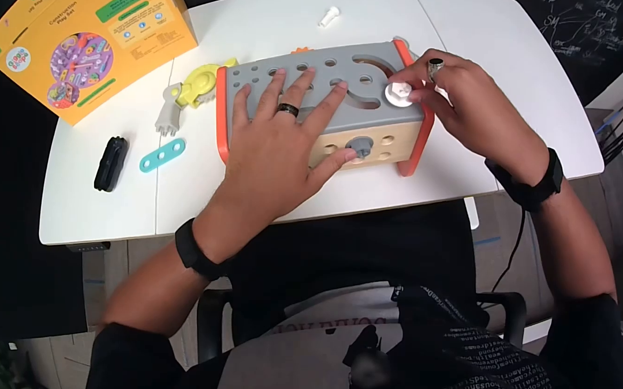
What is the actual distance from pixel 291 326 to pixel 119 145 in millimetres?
488

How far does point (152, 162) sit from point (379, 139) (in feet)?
1.346

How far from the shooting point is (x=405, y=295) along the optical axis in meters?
0.337

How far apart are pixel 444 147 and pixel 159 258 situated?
44.2cm

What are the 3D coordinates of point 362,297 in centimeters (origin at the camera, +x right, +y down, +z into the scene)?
(6.3, 12.8, 33.6)

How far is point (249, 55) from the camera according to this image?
539 mm

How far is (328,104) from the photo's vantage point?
0.293 m

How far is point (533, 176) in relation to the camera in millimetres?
206

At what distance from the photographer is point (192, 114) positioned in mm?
505

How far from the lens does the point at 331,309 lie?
325 mm

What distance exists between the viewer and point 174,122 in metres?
0.487

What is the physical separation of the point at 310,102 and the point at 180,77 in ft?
1.300

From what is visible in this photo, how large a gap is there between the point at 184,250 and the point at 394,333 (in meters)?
0.226

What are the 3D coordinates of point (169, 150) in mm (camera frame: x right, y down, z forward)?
(-265, -82, 487)

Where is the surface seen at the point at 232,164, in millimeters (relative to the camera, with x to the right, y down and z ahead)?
(-79, -30, 278)

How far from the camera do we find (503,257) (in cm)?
102.5

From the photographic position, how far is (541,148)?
8.17 inches

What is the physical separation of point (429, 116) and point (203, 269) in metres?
0.299
